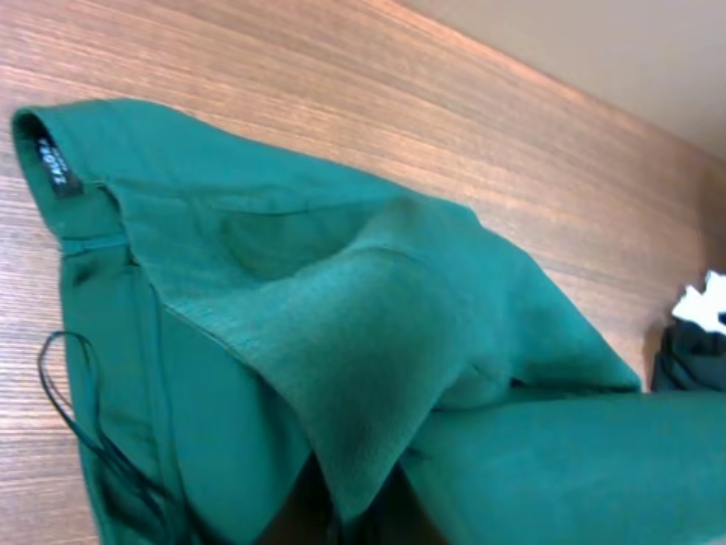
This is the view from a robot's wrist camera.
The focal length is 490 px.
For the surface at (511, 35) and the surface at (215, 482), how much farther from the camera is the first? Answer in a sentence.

Behind the surface at (215, 482), at a greater camera distance, sits the surface at (511, 35), by 0.226 m.

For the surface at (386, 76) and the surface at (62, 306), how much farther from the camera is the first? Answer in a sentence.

Behind the surface at (62, 306), at a greater camera distance, sits the surface at (386, 76), by 0.161 m.

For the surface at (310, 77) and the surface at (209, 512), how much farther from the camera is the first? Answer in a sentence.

Behind the surface at (209, 512), at a greater camera distance, sits the surface at (310, 77), by 0.119 m.

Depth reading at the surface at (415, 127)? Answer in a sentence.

The distance from the camera to the surface at (415, 127) is 0.432 m.

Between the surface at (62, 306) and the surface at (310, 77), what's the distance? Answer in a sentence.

Measured point to point, the surface at (62, 306) and the surface at (310, 77) are 0.244 m apart.

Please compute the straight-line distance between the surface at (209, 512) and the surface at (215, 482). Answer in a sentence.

Taking depth into account, the surface at (209, 512) and the surface at (215, 482) are 0.016 m apart.

